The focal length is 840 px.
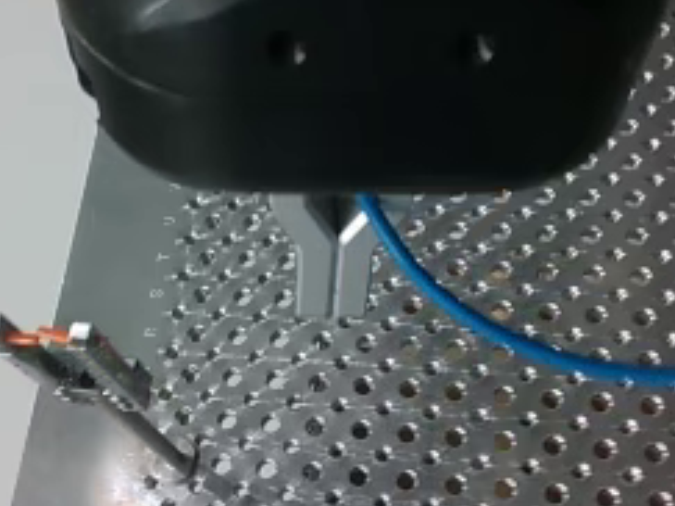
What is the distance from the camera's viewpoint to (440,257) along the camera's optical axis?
0.404 metres

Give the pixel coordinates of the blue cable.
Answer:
[562,357]

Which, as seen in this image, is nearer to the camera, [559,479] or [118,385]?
[118,385]

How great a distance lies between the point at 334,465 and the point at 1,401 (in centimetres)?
16.3

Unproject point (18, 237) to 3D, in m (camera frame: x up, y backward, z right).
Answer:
(0.008, -0.434, -0.168)

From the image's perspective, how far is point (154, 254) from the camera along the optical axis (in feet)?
1.362

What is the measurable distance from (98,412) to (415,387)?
14.5cm

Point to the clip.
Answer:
[68, 362]

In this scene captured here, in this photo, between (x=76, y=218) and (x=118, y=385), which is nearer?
(x=118, y=385)

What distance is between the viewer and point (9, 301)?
0.417m

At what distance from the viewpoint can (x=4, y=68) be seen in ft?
1.603

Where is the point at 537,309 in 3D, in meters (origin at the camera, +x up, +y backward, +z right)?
(-0.026, -0.390, 0.090)

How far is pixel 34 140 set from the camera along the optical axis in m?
0.462

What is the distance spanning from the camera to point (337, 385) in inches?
14.94

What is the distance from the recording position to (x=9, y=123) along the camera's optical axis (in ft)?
1.539

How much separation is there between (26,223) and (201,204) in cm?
9.6

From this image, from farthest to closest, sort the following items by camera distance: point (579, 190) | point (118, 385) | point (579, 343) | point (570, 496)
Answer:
point (579, 190), point (579, 343), point (570, 496), point (118, 385)

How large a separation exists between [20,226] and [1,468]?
0.420 ft

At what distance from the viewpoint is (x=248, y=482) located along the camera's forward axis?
1.192 ft
